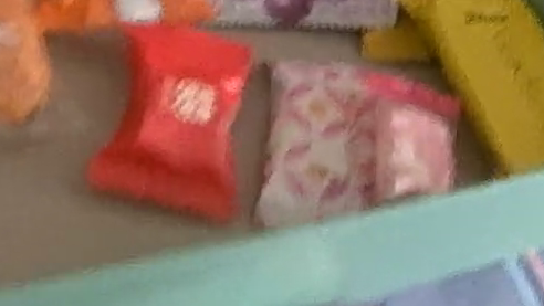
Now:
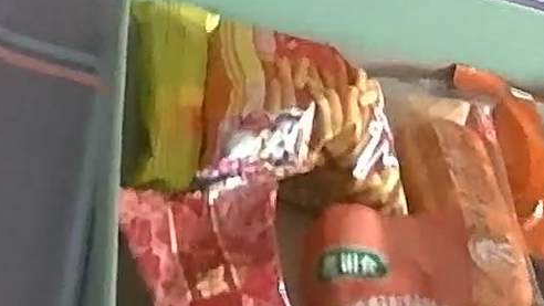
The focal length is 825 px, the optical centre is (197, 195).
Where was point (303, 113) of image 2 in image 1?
out of view
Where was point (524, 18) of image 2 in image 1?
out of view
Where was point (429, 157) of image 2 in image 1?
out of view
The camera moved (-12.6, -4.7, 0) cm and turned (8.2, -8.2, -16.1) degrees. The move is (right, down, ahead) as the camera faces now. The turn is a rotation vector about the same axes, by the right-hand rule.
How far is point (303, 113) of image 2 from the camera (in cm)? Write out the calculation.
Same point in image 1: out of view, so can't triangulate
Depth ≈ 26.7 cm
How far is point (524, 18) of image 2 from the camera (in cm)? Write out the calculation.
Same point in image 1: out of view, so can't triangulate
Depth ≈ 35.7 cm
